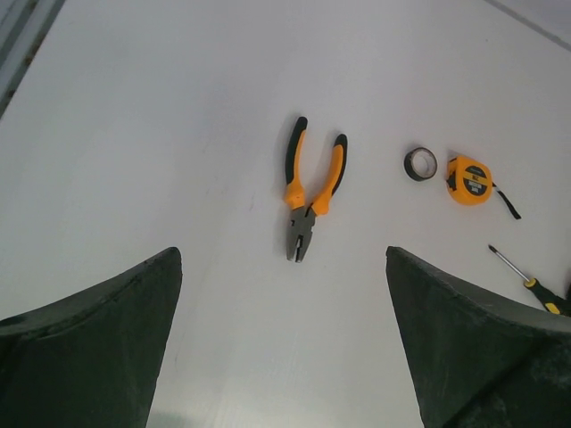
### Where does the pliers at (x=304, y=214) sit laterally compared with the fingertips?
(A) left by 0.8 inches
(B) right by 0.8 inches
(B)

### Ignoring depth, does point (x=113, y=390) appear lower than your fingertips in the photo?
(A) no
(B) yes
(B)

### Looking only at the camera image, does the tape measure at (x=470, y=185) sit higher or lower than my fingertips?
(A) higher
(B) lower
(A)

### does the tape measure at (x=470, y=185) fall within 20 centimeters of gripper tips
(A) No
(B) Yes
(A)

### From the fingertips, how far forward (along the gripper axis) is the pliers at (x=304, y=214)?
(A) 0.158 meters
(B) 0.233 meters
(A)

